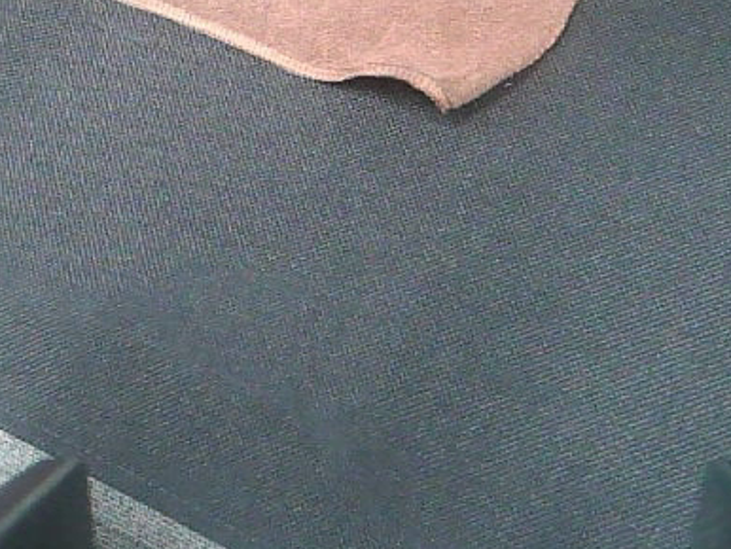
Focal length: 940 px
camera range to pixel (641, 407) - 32.3 centimeters
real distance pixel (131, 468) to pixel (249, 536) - 4.8 centimeters
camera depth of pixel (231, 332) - 34.5 centimeters
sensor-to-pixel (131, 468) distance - 33.3 centimeters
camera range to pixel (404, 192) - 35.6 centimeters
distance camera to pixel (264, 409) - 33.5 centimeters
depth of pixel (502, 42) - 36.9 centimeters
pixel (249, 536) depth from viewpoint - 32.2 centimeters
